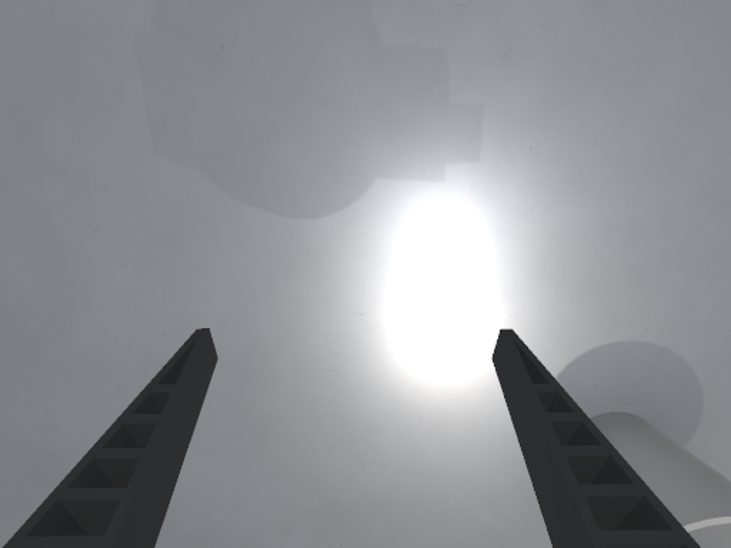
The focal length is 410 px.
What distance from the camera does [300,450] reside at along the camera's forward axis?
24.9cm

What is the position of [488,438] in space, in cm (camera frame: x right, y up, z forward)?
(7.2, -9.6, 23.8)

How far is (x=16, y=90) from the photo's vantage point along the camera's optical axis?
210 mm

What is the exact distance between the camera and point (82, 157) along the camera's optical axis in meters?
0.216

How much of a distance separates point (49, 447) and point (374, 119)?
288mm

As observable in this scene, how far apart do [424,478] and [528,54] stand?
0.237 m

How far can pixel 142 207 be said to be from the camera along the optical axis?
22.0 centimetres

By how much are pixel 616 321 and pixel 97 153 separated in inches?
11.31

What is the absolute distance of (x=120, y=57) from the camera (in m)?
0.202

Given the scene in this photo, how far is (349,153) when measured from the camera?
205 mm

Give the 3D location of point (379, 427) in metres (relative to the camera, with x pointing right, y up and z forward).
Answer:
(0.008, -0.091, 0.241)

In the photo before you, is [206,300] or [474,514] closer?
[206,300]

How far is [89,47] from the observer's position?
202 mm

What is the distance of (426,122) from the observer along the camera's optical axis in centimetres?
19.9

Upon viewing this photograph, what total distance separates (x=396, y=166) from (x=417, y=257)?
48mm

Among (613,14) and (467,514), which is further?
(467,514)

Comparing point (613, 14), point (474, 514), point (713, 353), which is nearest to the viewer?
point (613, 14)
